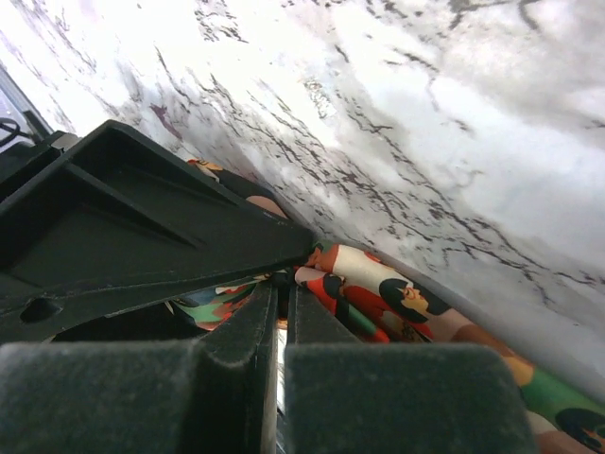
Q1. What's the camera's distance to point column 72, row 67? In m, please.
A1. 0.254

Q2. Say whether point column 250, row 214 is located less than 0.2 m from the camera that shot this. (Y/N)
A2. Y

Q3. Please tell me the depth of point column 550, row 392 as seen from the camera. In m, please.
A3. 0.084

